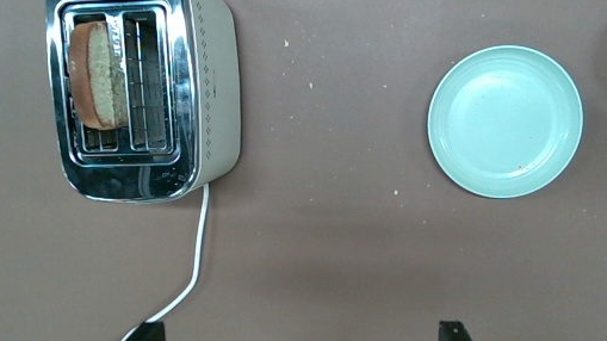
Is the right half of the image free of the silver toaster? Answer: yes
If you faced the camera, which of your ears, left or right, would be farther from the silver toaster? Answer: left
